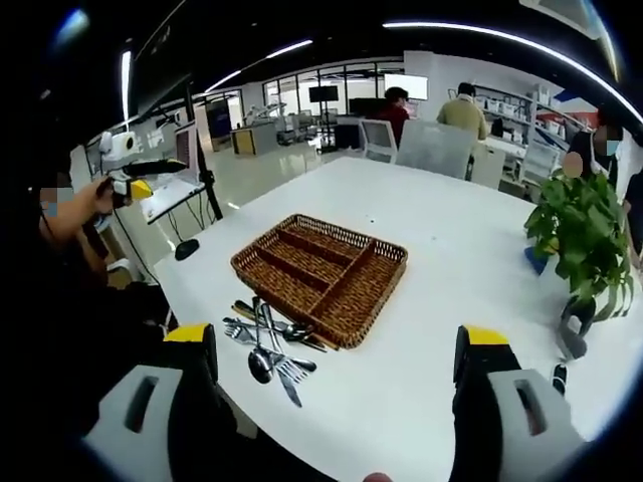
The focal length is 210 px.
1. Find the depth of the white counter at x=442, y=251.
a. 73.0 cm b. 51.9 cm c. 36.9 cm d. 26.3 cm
b
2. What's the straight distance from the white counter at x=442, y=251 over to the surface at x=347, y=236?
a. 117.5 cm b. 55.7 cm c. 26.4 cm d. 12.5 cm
c
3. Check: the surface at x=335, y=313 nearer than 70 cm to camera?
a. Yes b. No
a
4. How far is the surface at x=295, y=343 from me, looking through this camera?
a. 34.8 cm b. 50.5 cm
a
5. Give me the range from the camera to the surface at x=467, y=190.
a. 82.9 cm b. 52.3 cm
a
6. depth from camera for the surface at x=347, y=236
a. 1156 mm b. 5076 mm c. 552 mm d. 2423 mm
c
